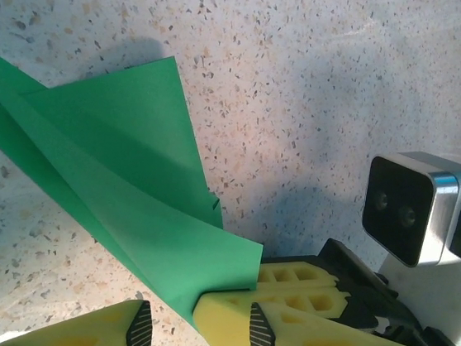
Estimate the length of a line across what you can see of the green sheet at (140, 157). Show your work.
Physical size: about 6.4 cm
Opposite edges: (80, 222), (186, 108)
Size in the image = sqrt((186 - 80)^2 + (222 - 108)^2) = 156 px
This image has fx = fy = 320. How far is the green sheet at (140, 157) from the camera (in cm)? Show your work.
Depth = focal length * physical size / size in the image = 320 * 6.4 / 156 = 13.1 cm
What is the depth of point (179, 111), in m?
0.136
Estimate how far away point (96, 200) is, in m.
0.111
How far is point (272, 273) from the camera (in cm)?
15.5
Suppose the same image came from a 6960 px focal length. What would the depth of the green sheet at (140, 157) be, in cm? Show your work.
Depth = focal length * physical size / size in the image = 6960 * 6.4 / 156 = 285.5 cm
